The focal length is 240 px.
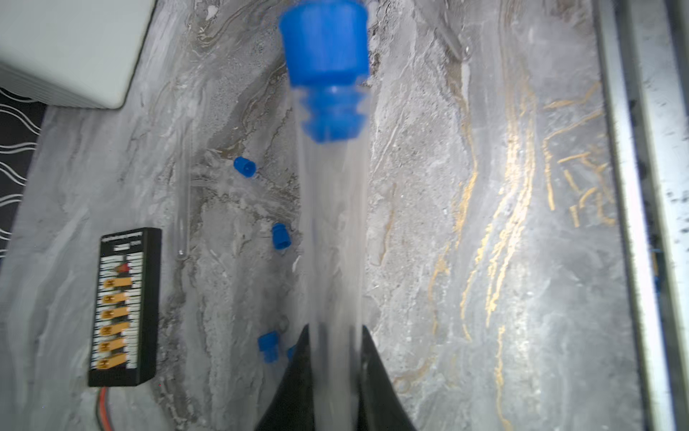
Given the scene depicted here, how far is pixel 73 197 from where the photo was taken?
326 millimetres

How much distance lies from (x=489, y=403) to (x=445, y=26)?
11.43 inches

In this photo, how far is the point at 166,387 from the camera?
236 millimetres

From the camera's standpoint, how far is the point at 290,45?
64 millimetres

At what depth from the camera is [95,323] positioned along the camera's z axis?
0.249m

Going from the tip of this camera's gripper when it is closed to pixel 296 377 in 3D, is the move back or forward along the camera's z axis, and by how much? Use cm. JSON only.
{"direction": "back", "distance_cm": 2.7}

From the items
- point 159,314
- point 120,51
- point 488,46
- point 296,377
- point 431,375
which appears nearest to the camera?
point 296,377

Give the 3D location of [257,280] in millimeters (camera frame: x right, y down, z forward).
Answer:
(-79, 69, 230)

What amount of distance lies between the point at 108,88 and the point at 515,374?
50.9 centimetres

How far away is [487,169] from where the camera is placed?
19.4 cm

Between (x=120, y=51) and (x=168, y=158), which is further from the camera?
(x=120, y=51)

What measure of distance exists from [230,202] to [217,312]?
0.102 meters

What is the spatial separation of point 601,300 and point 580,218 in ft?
0.171

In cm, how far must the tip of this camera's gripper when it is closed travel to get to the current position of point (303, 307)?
12.8

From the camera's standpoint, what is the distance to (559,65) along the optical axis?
19.4 cm

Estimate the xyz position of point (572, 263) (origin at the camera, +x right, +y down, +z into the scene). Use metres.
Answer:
(0.164, 0.040, 0.170)

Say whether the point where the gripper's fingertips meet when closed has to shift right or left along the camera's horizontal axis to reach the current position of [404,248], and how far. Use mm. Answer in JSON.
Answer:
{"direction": "right", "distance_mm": 53}

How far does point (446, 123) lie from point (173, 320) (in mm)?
320

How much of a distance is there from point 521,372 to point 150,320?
0.327 m

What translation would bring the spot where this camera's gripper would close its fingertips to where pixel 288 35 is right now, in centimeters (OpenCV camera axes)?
(-1.4, -9.2, -3.2)

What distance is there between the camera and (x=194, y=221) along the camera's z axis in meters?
0.262

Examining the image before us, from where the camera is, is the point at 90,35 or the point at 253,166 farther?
the point at 90,35

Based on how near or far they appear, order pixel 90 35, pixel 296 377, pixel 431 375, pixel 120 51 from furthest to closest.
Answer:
pixel 120 51
pixel 90 35
pixel 431 375
pixel 296 377

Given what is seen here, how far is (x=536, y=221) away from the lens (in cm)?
18.0

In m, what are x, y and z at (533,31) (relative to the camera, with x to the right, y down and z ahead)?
(0.163, -0.135, 0.203)

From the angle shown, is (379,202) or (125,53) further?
(125,53)

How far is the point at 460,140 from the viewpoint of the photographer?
0.204 meters
